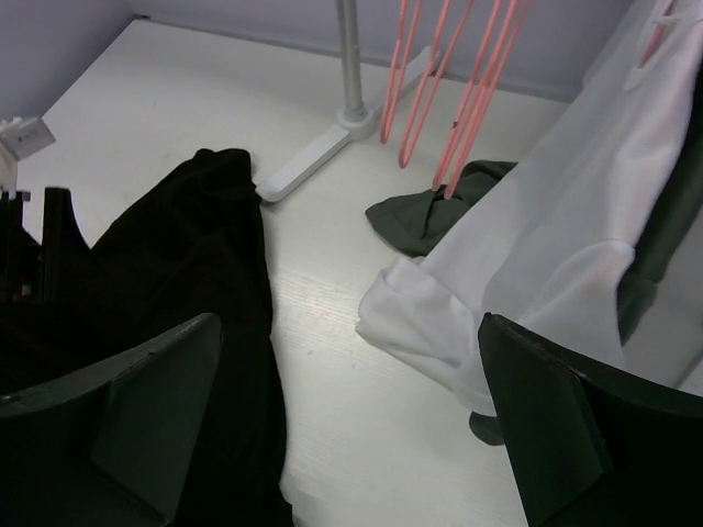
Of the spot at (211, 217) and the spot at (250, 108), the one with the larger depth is the spot at (250, 108).
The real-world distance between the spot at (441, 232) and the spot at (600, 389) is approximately 46 cm.
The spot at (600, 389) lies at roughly 8 cm from the camera.
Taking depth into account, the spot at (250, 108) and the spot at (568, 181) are 55 cm apart.
